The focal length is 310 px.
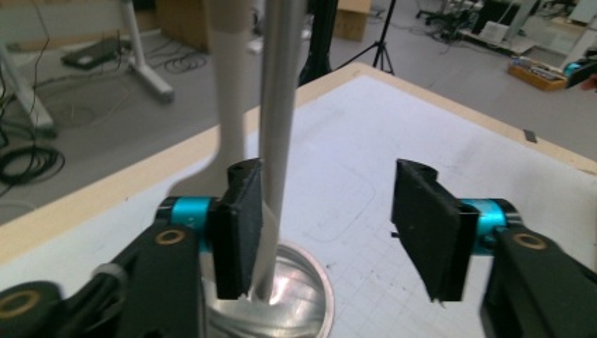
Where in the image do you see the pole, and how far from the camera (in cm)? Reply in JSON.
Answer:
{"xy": [278, 127], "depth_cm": 16.7}

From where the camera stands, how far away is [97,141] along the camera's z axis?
141.3 centimetres

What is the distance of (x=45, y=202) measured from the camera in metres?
1.141

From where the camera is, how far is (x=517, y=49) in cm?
305.5

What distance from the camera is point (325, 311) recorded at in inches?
12.21

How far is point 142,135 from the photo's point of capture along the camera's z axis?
1.483 metres

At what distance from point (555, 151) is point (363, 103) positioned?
40.1cm

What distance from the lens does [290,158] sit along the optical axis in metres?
0.486

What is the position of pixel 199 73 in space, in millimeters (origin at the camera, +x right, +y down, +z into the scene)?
(-652, -624, 1998)

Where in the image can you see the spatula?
[233,85]

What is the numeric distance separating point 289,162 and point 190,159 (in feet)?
0.487

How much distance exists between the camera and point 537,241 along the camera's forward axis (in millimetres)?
65

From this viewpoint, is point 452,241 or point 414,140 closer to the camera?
point 452,241

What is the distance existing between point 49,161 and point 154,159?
119.3 cm

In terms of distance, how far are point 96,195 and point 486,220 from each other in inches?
17.29

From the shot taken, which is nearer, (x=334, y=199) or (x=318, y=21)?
(x=334, y=199)

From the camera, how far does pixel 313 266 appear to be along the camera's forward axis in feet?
1.134

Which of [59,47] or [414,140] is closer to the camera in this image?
[414,140]

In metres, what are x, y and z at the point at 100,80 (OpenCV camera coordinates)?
(-1.165, -0.518, 1.784)
